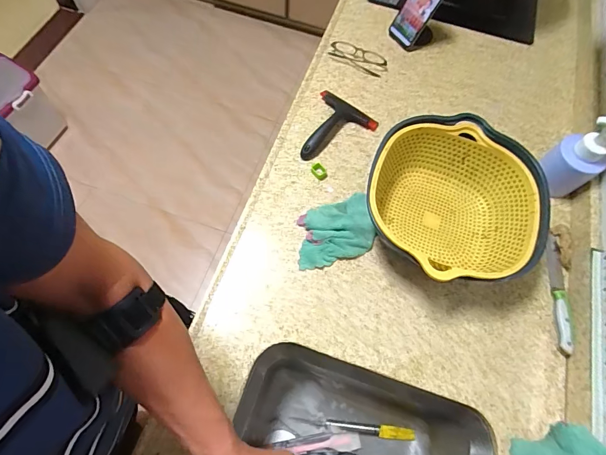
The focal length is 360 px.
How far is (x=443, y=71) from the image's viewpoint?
80.9 centimetres

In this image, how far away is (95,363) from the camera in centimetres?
29.2

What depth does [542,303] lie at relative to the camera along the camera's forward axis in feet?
2.008

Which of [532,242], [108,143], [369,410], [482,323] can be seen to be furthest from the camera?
[108,143]

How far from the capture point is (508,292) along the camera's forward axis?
24.31 inches

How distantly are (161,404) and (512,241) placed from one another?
54.3 centimetres

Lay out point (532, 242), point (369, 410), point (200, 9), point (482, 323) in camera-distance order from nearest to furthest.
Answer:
point (532, 242), point (482, 323), point (369, 410), point (200, 9)

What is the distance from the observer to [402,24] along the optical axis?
2.643 ft

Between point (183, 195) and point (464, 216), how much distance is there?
1.185 metres

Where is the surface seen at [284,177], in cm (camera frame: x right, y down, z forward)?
(-3.6, -9.6, 69.1)

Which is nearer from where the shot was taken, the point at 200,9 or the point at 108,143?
the point at 108,143

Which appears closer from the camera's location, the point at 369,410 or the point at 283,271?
the point at 283,271

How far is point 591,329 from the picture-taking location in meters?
0.556

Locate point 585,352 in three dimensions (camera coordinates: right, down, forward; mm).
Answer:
(429, 191, 549)

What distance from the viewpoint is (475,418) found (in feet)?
1.787

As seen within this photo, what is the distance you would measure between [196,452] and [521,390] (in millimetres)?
493

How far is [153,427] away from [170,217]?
104.6 centimetres

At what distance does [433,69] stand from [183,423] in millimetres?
827

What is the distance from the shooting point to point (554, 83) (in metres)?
0.812

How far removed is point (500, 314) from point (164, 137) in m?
1.537

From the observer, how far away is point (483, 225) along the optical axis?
0.645 m

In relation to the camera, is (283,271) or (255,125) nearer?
(283,271)

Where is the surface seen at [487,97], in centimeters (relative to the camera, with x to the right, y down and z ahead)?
(40.6, -28.7, 79.5)
